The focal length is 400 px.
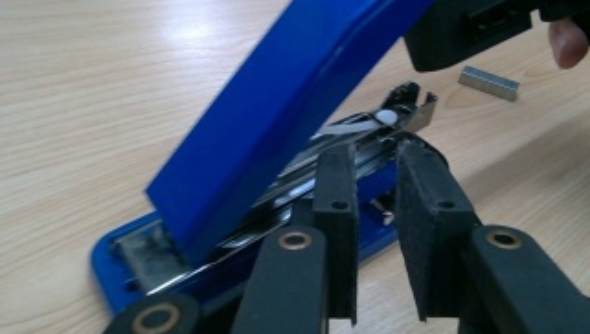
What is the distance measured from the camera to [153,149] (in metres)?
0.180

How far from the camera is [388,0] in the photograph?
9.6cm

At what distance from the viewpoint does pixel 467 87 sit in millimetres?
244

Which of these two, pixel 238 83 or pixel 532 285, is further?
pixel 238 83

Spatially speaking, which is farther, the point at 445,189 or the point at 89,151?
the point at 89,151

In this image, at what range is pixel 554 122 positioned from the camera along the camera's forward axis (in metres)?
0.220

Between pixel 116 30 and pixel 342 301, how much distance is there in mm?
254

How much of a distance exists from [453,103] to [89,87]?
0.200 m

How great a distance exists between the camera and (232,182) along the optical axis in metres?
0.099

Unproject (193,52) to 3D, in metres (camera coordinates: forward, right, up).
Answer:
(0.253, -0.062, 0.072)

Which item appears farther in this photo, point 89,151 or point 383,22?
point 89,151

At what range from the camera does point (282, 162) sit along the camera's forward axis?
0.100 metres

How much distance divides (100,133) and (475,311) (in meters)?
0.173

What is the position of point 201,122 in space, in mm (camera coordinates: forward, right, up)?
(108, -24, 12)

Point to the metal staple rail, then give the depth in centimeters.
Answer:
(375,123), 13.7 centimeters

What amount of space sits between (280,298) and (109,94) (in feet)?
0.618

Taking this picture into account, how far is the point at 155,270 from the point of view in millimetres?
102

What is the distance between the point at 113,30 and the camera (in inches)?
10.53
